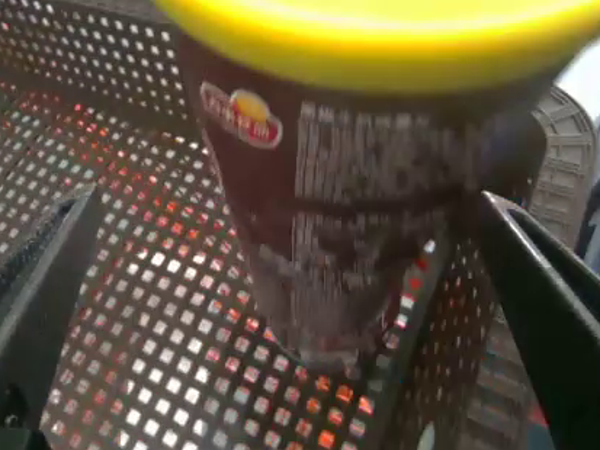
pixel (143,318) distance to camera: 254 millimeters
larger camera distance the yellow-lidded crisp can near (366,154) or pixel (151,42): pixel (151,42)
pixel (456,142) observed depth: 69 millimeters
